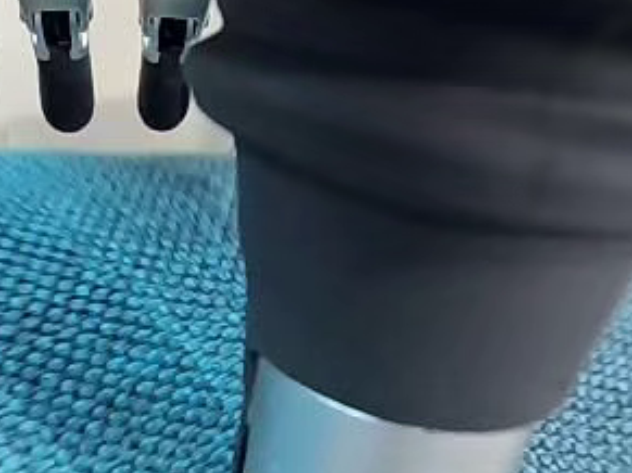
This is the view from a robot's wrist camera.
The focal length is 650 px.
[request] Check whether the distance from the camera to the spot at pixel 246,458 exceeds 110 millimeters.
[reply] No
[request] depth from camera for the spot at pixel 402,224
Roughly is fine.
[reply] Roughly 56 millimeters
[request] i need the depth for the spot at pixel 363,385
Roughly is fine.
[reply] Roughly 64 millimeters
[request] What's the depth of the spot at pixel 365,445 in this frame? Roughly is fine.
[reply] Roughly 66 millimeters
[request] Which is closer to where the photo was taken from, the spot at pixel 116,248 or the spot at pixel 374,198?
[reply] The spot at pixel 374,198
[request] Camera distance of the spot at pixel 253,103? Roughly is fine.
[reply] Roughly 57 millimeters
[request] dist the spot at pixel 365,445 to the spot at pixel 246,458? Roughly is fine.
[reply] Roughly 15 millimeters
